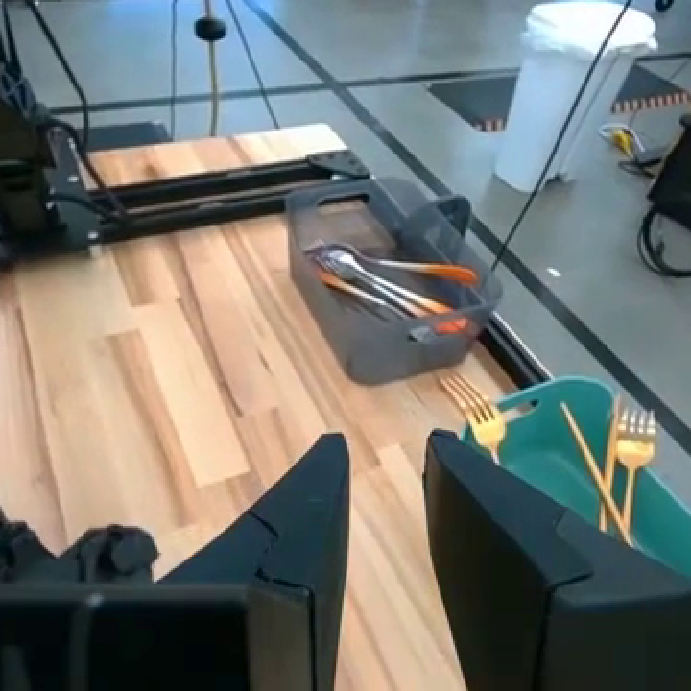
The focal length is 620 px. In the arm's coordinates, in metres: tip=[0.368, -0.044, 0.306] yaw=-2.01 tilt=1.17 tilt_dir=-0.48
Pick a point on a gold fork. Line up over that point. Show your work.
Gold fork: pixel (476, 405)
Where the gripper would land: below the picture
Offset right in the picture ~ 0.110 m
Offset up in the picture ~ 0.219 m
Picture right, in the arm's axes = (cos(yaw), sin(yaw)) = (cos(-2.01), sin(-2.01)) = (-0.425, -0.905)
Picture up, in the arm's axes = (-sin(yaw), cos(yaw)) = (0.905, -0.425)
Move = offset right * picture right + offset up * picture up = 0.110 * (-0.425, -0.905) + 0.219 * (0.905, -0.425) = (0.151, -0.193) m
Goal = tip + move = (0.368, -0.044) + (0.151, -0.193) = (0.519, -0.237) m
Distance to move = sqrt(0.151**2 + (-0.193)**2) = 0.245 m
Lined up before the move (within 0.02 m)? 0.245 >= 0.02, so no
